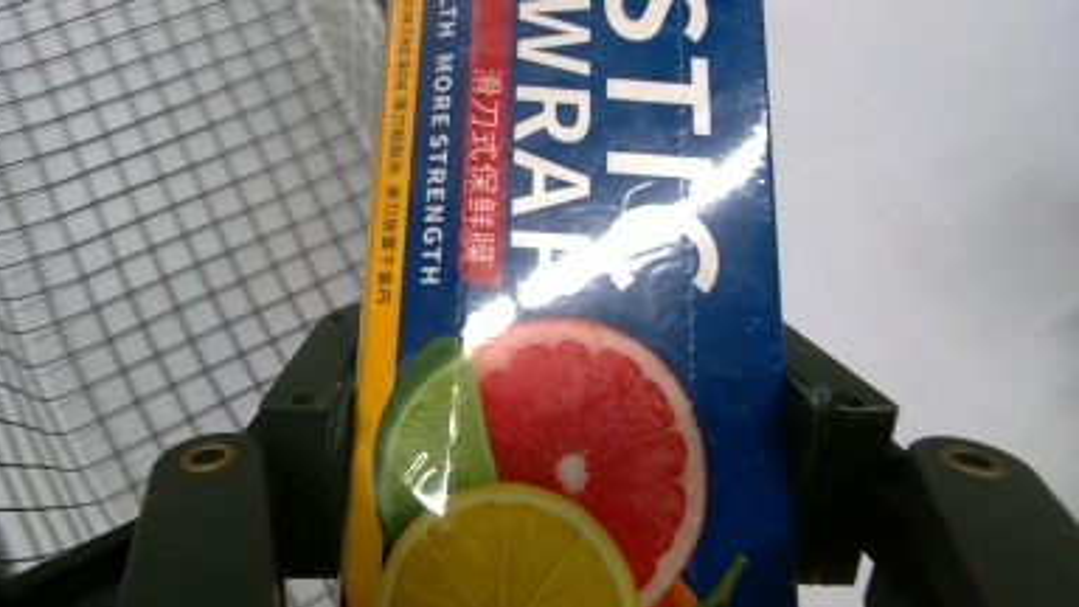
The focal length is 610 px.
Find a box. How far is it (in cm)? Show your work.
Position in the image: (571, 526)
Edges: (363, 335), (779, 335)
Apparent size = 779 - 363 = 416 px
Physical size ≈ 5.4 cm
Distance = focal length * physical size / apparent size = 610 * 5.4 / 416 = 7.9 cm
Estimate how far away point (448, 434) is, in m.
0.07
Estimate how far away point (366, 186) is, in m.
0.25
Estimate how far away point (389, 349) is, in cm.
7.7
